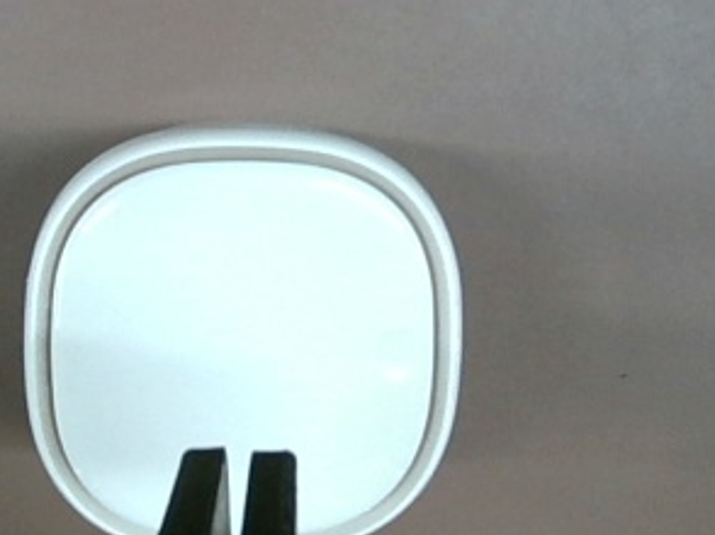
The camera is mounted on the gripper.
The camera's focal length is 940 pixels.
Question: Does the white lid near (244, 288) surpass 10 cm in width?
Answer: Yes.

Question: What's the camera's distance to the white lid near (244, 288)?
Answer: ~278 mm.

